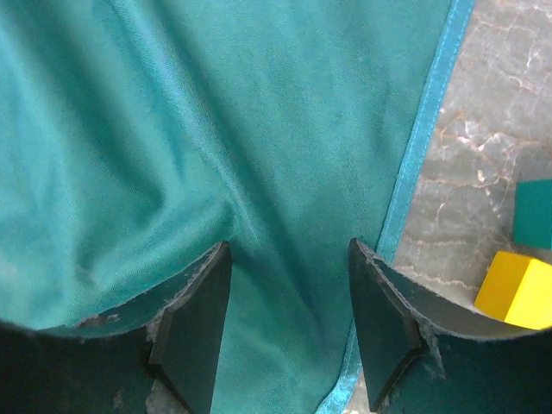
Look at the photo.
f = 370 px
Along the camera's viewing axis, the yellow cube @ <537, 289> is 4.8 inches out.
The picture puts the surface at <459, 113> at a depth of 5.8 inches.
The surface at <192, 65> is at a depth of 6.0 inches.
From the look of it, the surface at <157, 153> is 6.2 inches from the camera.
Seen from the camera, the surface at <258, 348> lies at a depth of 6.1 inches.
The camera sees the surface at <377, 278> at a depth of 4.0 inches.
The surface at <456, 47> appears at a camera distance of 5.8 inches.
